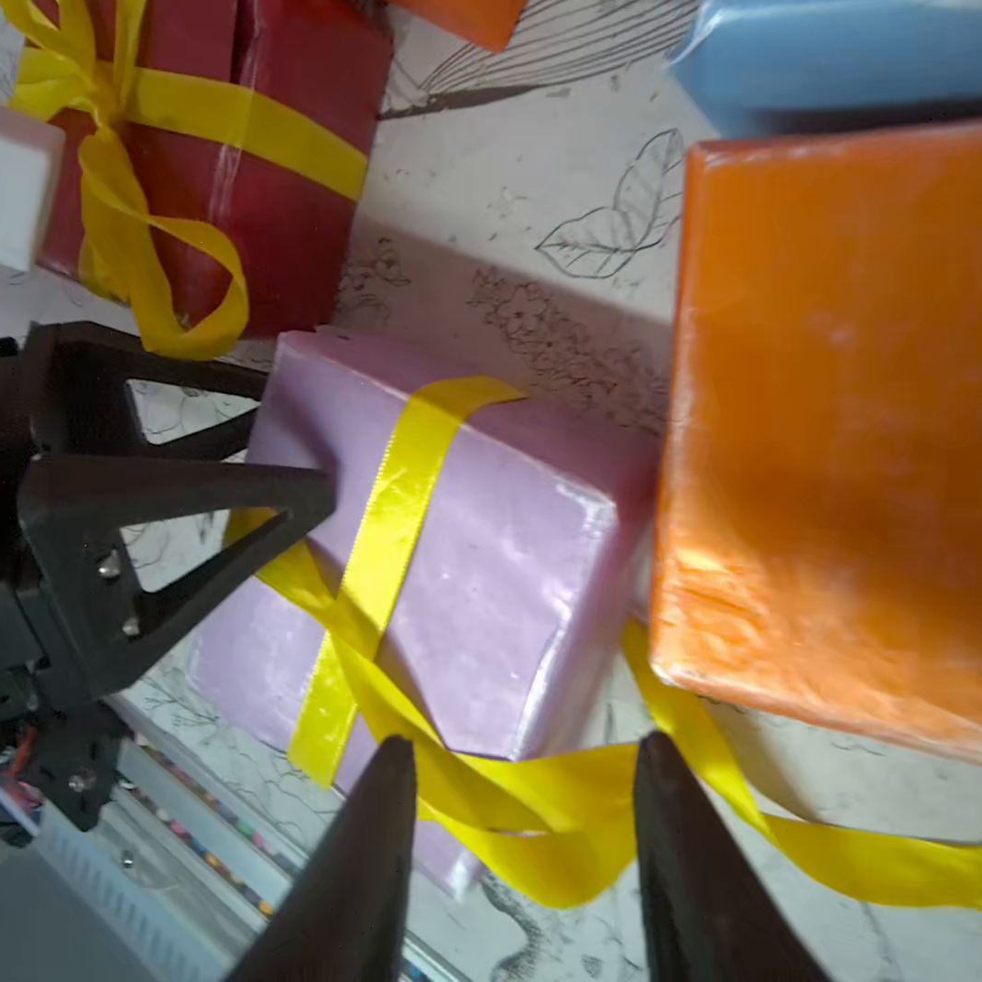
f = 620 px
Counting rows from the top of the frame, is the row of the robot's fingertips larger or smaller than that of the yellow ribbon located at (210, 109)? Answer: larger
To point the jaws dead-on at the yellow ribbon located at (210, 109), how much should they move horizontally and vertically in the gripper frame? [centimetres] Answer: left: 11.6 centimetres, up: 8.2 centimetres
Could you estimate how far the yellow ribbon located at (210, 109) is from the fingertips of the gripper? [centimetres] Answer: 23.4 centimetres
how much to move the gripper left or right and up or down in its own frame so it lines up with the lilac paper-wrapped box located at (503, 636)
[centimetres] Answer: left: 0.6 centimetres, down: 4.3 centimetres
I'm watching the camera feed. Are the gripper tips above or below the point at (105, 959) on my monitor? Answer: above
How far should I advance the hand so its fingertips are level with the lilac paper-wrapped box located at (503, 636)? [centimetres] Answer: 7.1 centimetres
